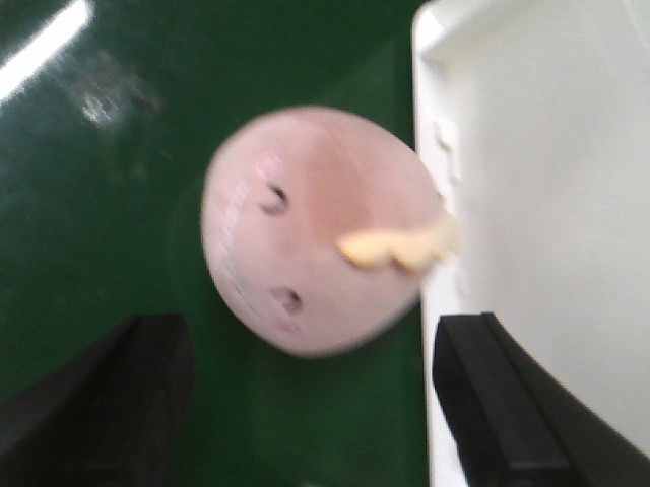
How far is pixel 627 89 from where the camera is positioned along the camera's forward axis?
210mm

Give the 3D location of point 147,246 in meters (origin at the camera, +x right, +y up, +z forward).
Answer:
(-0.069, -0.011, 0.211)

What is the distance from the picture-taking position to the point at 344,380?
0.738ft

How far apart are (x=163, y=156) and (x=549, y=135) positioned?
0.600ft

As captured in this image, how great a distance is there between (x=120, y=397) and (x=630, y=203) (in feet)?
0.679

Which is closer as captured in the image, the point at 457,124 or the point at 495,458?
the point at 495,458

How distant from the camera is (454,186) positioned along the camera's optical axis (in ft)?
0.829

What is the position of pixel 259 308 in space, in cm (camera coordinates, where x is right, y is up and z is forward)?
(-1.7, -2.8, 15.7)

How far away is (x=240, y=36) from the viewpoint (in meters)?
0.242

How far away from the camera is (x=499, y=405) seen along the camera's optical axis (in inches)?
3.25

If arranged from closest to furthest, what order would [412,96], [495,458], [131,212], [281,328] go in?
[495,458] < [281,328] < [131,212] < [412,96]

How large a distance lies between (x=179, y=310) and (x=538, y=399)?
0.161 m

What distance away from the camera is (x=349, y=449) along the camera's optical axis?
0.719 feet

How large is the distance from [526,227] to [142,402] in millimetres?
201

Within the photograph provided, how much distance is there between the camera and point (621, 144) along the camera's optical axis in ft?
0.696

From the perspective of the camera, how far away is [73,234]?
0.660 ft

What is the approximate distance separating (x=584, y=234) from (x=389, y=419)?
0.395 ft

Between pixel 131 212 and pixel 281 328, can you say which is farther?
pixel 131 212

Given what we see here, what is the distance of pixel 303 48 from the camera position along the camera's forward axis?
0.255m

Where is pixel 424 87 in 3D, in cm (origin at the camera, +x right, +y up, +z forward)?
(5.7, 6.8, 25.8)

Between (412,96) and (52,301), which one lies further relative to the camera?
(412,96)

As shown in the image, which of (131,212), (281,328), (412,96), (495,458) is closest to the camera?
(495,458)

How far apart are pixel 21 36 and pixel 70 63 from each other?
0.021 metres
